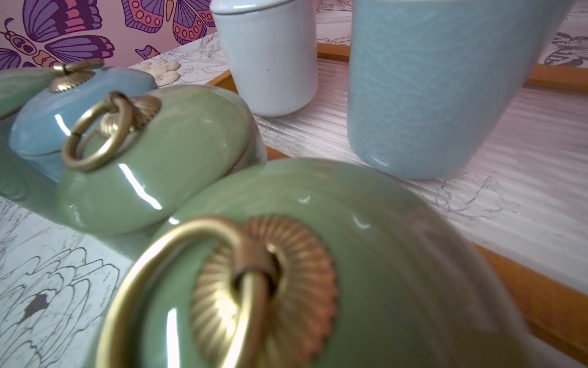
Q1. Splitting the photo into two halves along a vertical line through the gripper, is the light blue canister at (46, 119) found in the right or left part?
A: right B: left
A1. B: left

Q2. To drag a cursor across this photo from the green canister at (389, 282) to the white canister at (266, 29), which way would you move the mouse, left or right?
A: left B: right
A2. A: left

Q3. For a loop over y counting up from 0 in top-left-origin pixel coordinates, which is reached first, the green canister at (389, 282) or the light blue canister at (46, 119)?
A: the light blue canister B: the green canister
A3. A: the light blue canister

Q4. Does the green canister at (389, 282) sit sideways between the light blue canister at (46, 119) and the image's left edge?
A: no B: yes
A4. A: no

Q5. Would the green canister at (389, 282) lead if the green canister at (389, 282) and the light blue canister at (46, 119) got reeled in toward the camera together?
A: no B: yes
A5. B: yes

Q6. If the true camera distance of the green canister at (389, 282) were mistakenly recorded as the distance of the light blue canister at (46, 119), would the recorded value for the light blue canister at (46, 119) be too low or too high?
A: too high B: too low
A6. B: too low

